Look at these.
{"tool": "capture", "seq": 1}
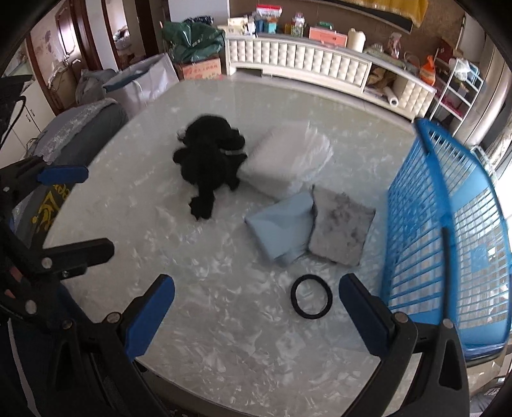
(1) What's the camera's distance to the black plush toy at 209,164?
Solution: about 8.6 inches
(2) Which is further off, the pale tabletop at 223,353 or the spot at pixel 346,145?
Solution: the spot at pixel 346,145
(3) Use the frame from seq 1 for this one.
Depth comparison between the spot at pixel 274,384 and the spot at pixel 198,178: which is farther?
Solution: the spot at pixel 198,178
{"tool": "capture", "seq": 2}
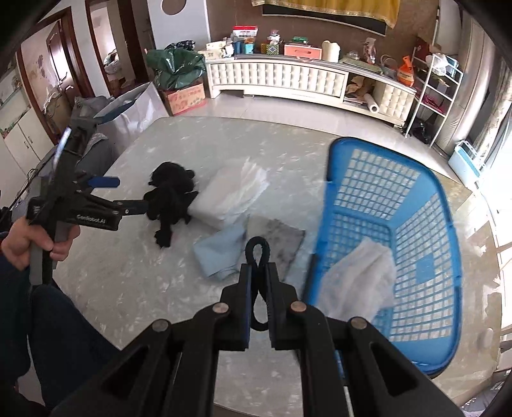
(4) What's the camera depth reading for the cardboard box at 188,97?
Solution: about 50.7 inches
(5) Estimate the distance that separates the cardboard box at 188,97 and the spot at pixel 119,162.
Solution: about 47.4 inches
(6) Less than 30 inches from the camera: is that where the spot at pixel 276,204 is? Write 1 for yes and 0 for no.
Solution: 1
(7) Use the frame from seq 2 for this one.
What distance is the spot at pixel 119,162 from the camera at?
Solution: about 16.8 inches
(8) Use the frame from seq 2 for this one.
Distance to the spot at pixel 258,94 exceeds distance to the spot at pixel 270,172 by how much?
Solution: about 40.0 inches
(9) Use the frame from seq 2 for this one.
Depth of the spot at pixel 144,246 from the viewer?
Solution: about 11.5 inches
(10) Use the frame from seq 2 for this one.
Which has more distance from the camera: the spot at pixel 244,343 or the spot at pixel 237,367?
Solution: the spot at pixel 237,367
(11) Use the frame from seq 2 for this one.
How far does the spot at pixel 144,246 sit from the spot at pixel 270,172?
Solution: about 10.6 inches
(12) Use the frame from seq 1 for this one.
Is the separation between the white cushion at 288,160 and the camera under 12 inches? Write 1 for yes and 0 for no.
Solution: 1
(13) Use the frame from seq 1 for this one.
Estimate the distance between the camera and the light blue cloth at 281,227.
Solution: about 8.2 inches
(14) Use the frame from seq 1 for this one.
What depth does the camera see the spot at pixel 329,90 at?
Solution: about 47.9 inches
